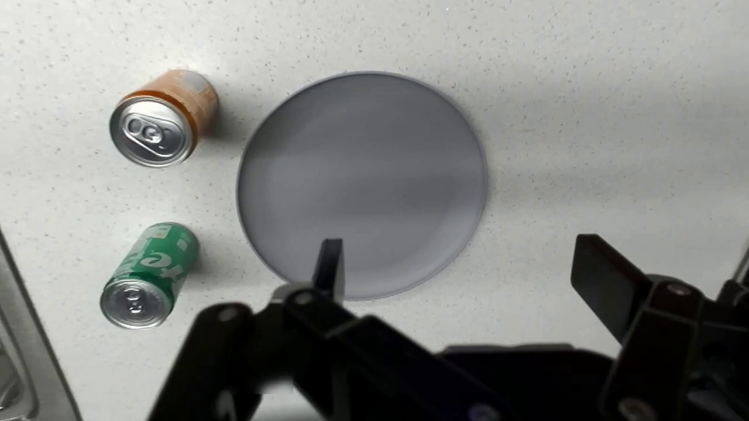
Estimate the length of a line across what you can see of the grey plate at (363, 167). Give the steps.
True size ≈ 26.6 cm
Edges: (245, 149), (478, 219)
Apparent size = √((478 - 245)² + (219 - 149)²) = 243 px
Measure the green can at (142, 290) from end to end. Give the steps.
True size ≈ 11.1 cm
Edges: (119, 326), (185, 227)
Apparent size = √((185 - 119)² + (326 - 227)²) = 119 px
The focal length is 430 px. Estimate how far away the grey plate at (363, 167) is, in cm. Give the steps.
Depth = focal length · true size / apparent size = 430 · 26.6 / 243 = 47.1 cm
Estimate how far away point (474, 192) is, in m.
0.480
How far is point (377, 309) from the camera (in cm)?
54.0
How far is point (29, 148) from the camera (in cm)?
38.9
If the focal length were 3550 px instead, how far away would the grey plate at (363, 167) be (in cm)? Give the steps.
Depth = focal length · true size / apparent size = 3550 · 26.6 / 243 = 388.6 cm
